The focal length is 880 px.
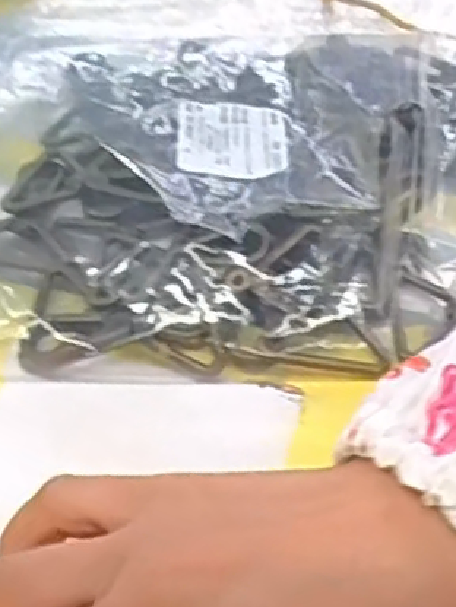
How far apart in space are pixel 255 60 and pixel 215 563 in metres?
0.267

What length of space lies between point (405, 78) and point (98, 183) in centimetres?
12.8

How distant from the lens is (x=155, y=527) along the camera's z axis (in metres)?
0.189

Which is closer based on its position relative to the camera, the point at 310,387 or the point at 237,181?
the point at 310,387

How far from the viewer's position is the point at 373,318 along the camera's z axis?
296 mm

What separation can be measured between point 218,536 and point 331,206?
0.147 meters

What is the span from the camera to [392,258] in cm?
30.9

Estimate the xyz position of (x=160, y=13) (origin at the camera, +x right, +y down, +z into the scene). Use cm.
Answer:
(-3.3, -14.3, 47.4)

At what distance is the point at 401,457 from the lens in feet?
0.641

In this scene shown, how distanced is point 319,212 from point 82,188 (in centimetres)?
9.5

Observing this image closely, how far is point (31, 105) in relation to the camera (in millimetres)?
360

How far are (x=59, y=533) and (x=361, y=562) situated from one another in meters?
0.074

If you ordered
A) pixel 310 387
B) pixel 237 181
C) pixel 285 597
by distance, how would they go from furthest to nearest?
pixel 237 181 → pixel 310 387 → pixel 285 597

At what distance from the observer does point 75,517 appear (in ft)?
0.678

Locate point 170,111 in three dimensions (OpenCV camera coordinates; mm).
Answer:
(-21, -71, 349)

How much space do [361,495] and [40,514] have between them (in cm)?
7.6

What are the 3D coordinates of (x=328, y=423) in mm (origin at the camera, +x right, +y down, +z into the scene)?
(31, 38, 272)

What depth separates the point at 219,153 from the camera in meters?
0.334

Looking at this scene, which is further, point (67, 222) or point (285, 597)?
point (67, 222)

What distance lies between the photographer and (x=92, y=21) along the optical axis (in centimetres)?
46.6

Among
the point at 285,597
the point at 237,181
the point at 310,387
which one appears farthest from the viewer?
the point at 237,181

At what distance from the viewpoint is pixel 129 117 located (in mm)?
343
